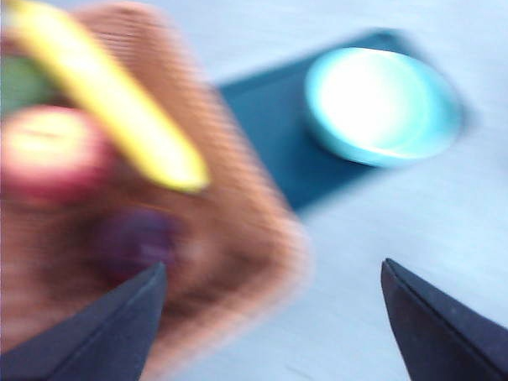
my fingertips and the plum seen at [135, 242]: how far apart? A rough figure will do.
0.14 m
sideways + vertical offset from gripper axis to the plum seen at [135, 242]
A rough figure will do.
left 0.09 m / down 0.05 m
